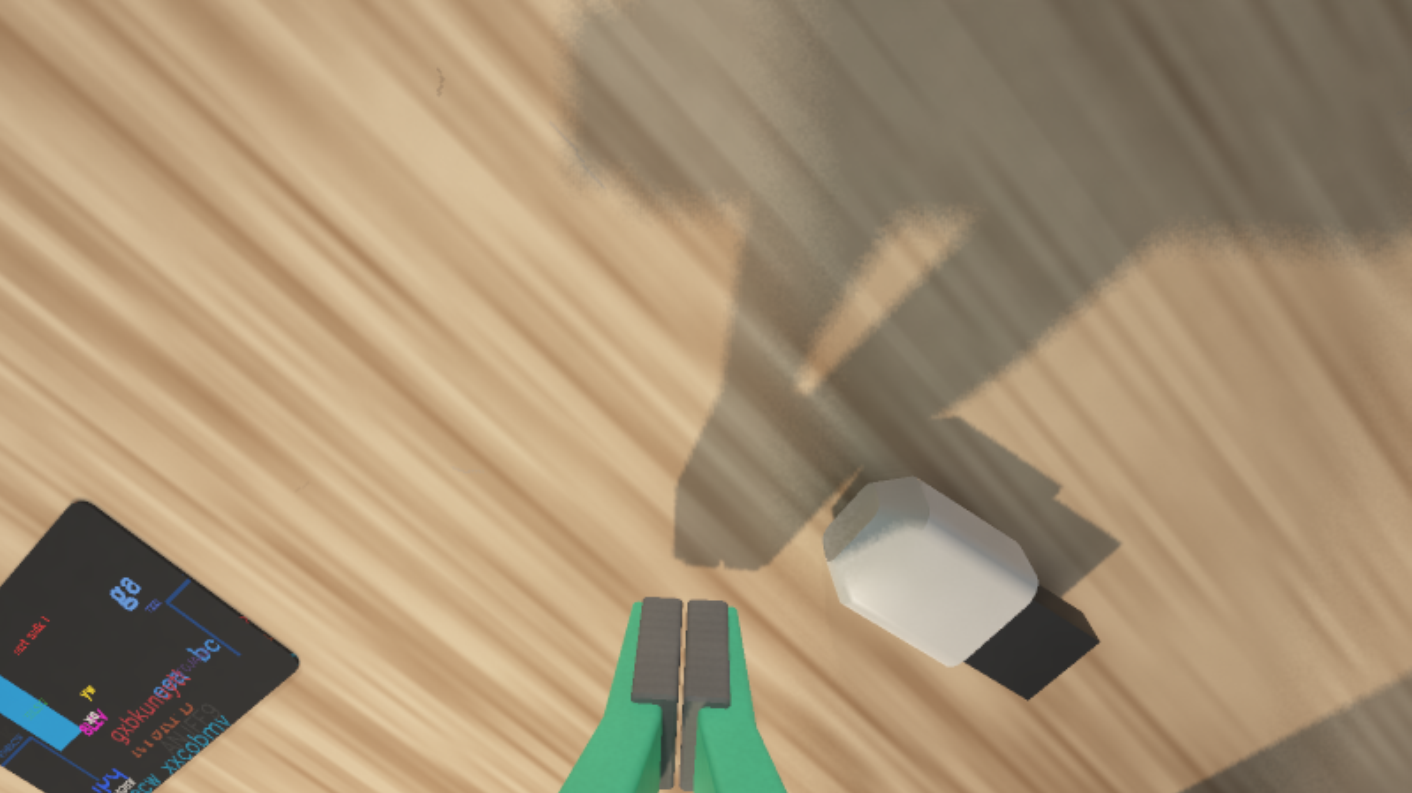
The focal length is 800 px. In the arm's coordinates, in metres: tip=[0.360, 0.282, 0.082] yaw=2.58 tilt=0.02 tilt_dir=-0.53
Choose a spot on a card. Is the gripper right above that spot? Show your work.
Card: pixel (99, 668)
Going straight down, the gripper lands at: (688, 578)
Gap right in the picture ≈ -0.127 m
Gap up in the picture ≈ -0.034 m
Picture right, in the arm's axes = (cos(yaw), sin(yaw)) = (cos(2.58), sin(2.58)) = (-0.846, 0.533)
Picture up, in the arm's axes = (-sin(yaw), cos(yaw)) = (-0.533, -0.846)
Move = gap right × picture right + gap up × picture up = -0.127 × (-0.846, 0.533) + (-0.034) × (-0.533, -0.846) = (0.126, -0.039) m
New position = tip + move = (0.360, 0.282) + (0.126, -0.039) = (0.486, 0.243) m
Distance to move = √(0.126² + (-0.039)²) = 0.132 m
Lined up (within 0.02 m)? 0.132 ≥ 0.02, so no
